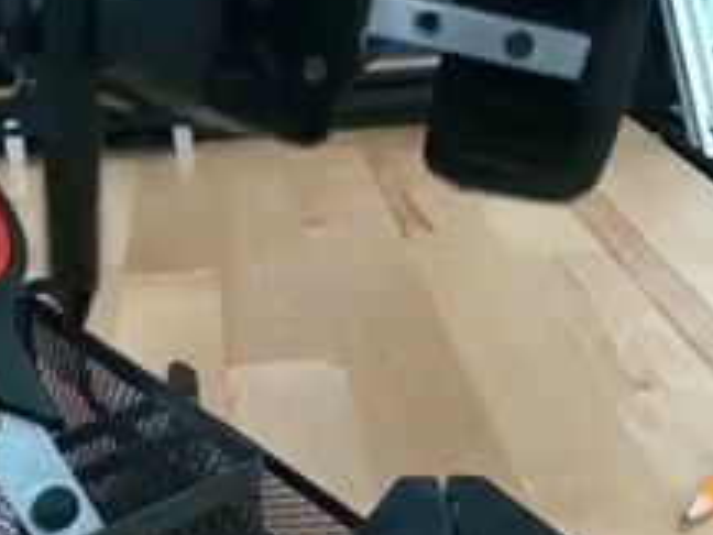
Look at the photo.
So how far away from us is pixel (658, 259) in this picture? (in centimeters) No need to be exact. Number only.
53
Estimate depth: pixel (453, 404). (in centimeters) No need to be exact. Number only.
41
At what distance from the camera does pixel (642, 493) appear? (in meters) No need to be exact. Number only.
0.36
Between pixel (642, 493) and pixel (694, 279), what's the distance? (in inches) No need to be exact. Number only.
7
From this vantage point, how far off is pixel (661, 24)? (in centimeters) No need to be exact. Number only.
71
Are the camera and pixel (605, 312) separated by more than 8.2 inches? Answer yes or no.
Yes.
